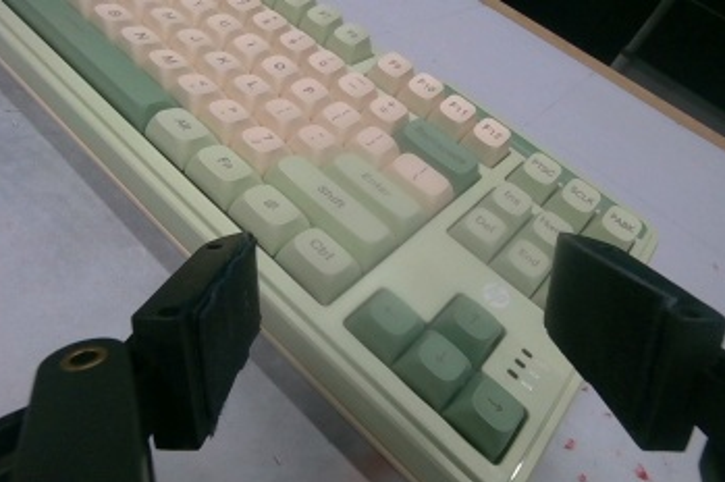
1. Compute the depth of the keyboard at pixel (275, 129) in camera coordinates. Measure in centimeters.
Approximately 17.4 cm.
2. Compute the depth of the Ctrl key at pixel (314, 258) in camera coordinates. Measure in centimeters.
Approximately 13.9 cm.
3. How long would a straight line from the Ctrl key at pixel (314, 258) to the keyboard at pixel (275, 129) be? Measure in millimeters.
Approximately 63 mm.
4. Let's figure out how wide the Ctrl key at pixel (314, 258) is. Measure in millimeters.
Approximately 23 mm.
